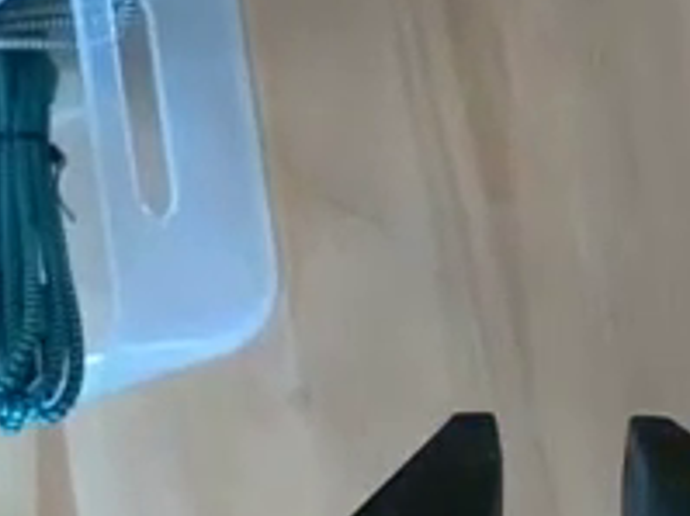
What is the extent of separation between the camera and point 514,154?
0.29 m

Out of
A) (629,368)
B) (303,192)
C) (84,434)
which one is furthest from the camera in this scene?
(84,434)

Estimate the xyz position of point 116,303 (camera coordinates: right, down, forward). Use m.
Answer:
(-0.050, 0.010, 0.257)

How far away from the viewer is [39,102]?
31.9cm

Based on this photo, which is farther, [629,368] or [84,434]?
[84,434]

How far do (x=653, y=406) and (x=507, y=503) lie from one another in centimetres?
4.8

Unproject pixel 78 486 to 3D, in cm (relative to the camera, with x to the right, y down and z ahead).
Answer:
(-8.3, 7.3, 36.3)

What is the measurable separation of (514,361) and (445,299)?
26 mm

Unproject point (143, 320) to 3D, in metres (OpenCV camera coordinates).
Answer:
(-0.046, 0.015, 0.270)

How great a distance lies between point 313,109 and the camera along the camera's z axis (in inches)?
12.76

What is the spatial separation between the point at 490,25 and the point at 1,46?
137 mm

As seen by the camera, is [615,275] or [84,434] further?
[84,434]

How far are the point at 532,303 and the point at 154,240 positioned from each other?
98mm

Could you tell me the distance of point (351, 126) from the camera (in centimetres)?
31.9

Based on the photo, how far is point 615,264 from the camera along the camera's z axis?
0.927ft

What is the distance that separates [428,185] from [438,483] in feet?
0.73

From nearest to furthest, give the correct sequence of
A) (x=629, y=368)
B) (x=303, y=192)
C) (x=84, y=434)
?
1. (x=629, y=368)
2. (x=303, y=192)
3. (x=84, y=434)

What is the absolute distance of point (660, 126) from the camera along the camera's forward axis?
0.28 m

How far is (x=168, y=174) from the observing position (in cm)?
28.2

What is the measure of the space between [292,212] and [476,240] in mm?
57

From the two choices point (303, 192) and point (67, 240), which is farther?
point (303, 192)

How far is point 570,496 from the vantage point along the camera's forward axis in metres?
0.29

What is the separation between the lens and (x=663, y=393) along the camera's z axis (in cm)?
27.6
